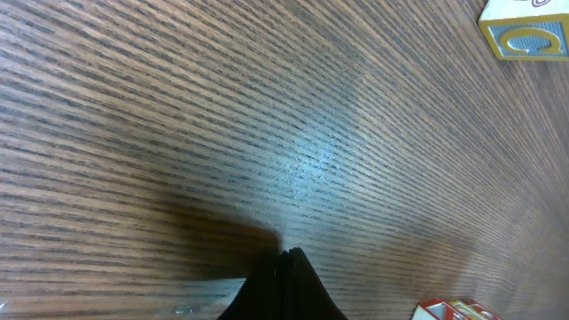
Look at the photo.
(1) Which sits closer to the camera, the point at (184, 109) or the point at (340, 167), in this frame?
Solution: Looks like the point at (184, 109).
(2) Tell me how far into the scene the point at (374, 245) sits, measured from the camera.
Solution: 5.0 inches.
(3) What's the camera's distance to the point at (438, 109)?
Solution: Looks like 4.8 inches.
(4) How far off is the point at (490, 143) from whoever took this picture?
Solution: Roughly 6.1 inches.
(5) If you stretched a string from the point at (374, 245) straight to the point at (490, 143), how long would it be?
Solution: Just about 3.6 inches.
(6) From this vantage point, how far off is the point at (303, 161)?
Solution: It's 3.6 inches away.
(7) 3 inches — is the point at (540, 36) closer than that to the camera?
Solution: No
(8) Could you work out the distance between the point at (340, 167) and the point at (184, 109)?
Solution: Looks like 2.2 inches.
